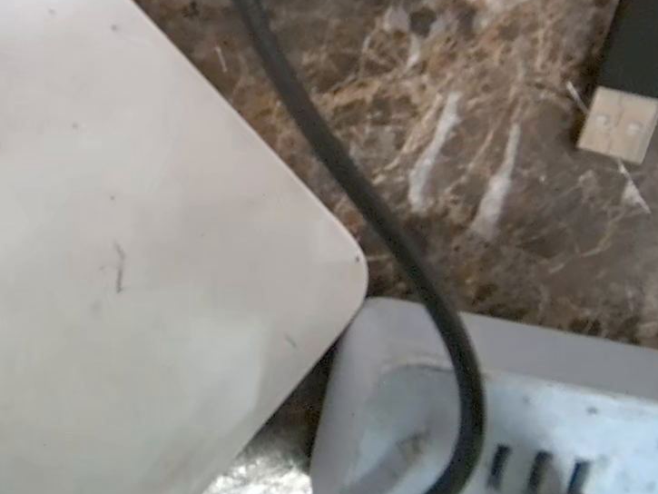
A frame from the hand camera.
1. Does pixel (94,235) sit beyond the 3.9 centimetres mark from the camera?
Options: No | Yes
Yes
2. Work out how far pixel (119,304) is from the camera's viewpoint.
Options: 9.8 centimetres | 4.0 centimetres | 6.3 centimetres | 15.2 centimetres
9.8 centimetres
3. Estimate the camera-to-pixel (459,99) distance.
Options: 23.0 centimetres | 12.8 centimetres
12.8 centimetres
